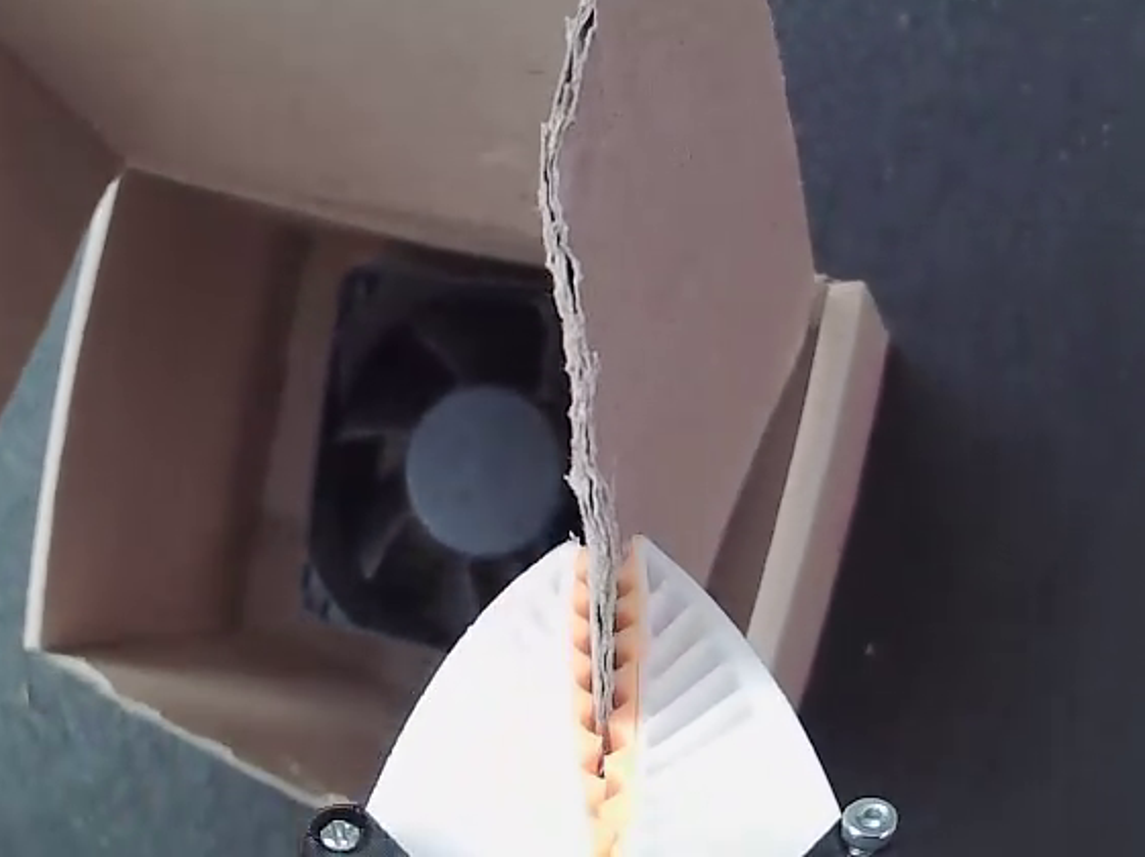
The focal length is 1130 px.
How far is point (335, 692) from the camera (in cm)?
28.0
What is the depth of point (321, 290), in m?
0.324
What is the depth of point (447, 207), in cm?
24.6
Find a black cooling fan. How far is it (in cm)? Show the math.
Position in the image: (443, 498)
Edges: (433, 642), (466, 272)
Apparent size = √((466 − 433)² + (642 − 272)²) = 371 px
Physical size ≈ 9.4 cm
Distance from the camera = focal length × physical size / apparent size = 1130 × 9.4 / 371 = 28.6 cm
